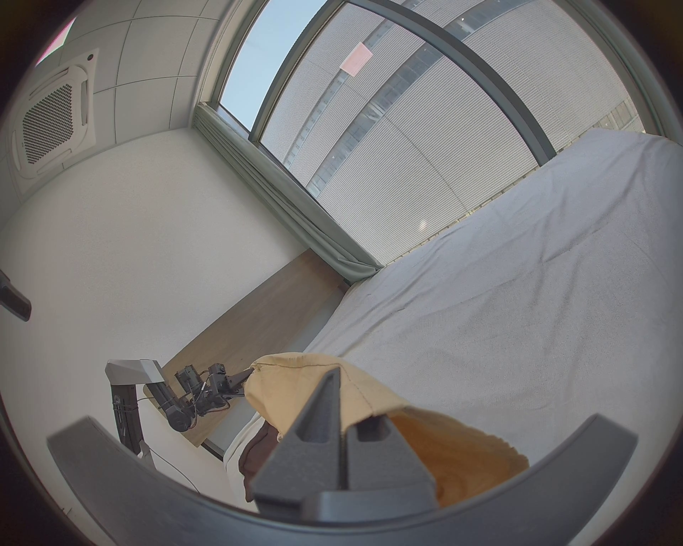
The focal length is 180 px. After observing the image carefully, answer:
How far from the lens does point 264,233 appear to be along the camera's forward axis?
1387mm

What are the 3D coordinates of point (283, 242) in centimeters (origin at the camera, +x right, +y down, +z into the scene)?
(-46.7, -25.3, 145.7)

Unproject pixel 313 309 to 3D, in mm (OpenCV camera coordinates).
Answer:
(-191, 249, 1267)

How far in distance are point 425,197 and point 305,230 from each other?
879 millimetres

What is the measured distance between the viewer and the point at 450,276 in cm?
56.9

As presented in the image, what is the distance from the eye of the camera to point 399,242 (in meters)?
1.262

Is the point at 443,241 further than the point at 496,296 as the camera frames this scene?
Yes

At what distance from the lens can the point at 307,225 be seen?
4.432 ft

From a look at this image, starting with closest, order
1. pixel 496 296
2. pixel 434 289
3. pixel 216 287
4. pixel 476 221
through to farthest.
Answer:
pixel 496 296 → pixel 434 289 → pixel 476 221 → pixel 216 287

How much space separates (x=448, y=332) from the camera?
0.391 m

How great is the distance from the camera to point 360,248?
132.0 cm

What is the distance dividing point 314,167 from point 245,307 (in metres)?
1.100

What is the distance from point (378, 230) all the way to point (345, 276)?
0.427 meters

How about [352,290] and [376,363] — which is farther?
[352,290]

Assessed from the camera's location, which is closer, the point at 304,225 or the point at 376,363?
the point at 376,363

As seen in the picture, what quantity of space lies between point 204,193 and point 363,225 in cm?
131.2

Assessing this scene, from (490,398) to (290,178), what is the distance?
1546 millimetres

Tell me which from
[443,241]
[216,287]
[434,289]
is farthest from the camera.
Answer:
[216,287]

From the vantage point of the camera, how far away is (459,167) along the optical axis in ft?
2.834

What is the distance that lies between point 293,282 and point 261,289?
0.761 ft

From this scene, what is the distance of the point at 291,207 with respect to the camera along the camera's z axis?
1345mm

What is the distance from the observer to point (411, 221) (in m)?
1.159

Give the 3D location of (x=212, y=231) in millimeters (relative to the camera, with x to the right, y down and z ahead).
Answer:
(-919, -295, 1137)
